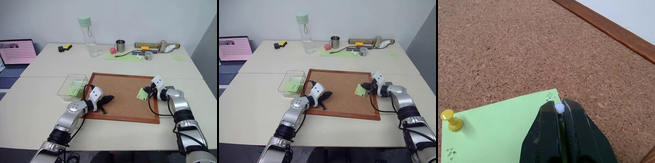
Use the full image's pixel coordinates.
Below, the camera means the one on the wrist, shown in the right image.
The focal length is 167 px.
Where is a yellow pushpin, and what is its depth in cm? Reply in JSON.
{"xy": [451, 119], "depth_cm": 9.1}
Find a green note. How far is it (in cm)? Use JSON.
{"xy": [494, 147], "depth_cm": 9.3}
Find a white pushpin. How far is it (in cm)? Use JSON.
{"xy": [559, 108], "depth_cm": 9.2}
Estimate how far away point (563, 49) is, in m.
0.141
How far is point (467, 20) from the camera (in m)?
0.166
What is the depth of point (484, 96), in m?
0.114
